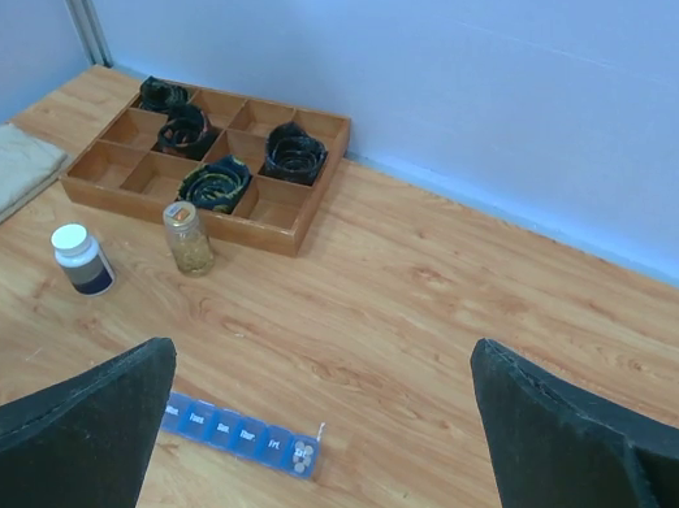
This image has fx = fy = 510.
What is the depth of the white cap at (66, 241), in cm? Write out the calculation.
Real size ≈ 3.8 cm
Endpoints: (54, 248), (86, 233)
Apparent size = √((86 − 54)² + (248 − 233)²) = 35 px
Depth = focal length × real size ÷ apparent size = 510 × 3.8 ÷ 35 = 55.4 cm
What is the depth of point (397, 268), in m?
0.678
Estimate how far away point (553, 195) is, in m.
0.714
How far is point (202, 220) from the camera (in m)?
0.676
